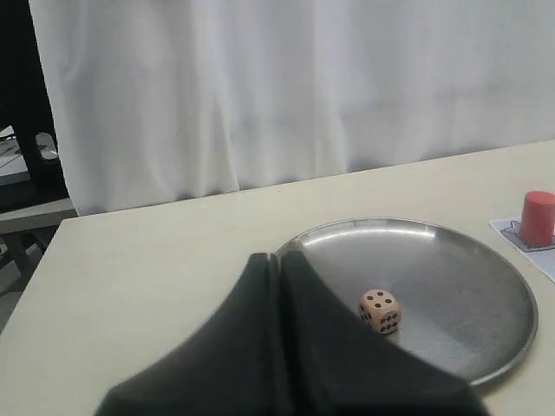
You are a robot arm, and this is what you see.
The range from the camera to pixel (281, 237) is 21.8 inches.
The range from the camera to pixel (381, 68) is 26.3 inches.
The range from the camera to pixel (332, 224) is 20.9 inches.
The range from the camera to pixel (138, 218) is 25.2 inches.
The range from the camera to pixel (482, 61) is 27.2 inches.
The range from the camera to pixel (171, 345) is 15.6 inches.
